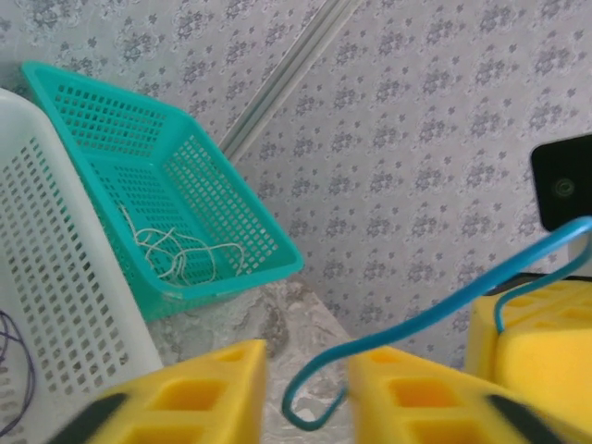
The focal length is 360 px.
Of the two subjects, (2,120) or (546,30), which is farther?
(546,30)

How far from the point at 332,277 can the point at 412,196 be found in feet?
0.755

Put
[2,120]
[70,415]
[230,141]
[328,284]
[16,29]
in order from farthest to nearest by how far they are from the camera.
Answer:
1. [230,141]
2. [328,284]
3. [16,29]
4. [2,120]
5. [70,415]

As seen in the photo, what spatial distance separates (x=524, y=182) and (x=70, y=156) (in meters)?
0.641

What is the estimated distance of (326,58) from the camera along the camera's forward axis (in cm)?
73.6

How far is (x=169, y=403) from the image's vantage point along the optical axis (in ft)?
0.220

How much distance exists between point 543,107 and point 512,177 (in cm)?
11.6

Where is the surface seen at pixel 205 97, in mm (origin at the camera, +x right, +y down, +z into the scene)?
(-179, -236, 683)

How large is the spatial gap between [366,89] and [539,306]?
2.159 feet

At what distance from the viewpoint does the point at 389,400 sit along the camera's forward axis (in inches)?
2.44

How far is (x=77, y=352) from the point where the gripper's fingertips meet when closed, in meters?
0.260

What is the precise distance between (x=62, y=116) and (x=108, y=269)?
0.998ft

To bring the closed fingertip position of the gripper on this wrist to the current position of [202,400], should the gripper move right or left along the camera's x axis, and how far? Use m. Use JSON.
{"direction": "left", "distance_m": 0.021}

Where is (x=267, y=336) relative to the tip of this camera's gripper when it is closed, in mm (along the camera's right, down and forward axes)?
(-48, 127, 423)

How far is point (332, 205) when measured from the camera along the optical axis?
29.46 inches

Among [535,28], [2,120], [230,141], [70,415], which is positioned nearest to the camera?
[70,415]

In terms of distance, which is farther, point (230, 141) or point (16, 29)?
point (230, 141)

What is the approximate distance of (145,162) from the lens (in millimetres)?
608

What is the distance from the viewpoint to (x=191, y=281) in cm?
48.5

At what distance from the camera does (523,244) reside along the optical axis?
600 mm

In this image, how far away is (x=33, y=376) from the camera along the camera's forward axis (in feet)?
0.913

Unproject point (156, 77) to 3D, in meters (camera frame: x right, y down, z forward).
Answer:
(-0.230, -0.232, 0.576)

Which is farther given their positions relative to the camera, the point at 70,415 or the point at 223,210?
the point at 223,210

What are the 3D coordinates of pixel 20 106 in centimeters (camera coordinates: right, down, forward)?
(-27.3, -11.3, 35.0)

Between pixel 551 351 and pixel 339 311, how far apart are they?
0.676m

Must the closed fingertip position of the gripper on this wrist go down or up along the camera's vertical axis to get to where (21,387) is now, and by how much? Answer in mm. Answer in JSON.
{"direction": "down", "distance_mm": 90}

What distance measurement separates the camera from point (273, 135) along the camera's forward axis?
31.58 inches
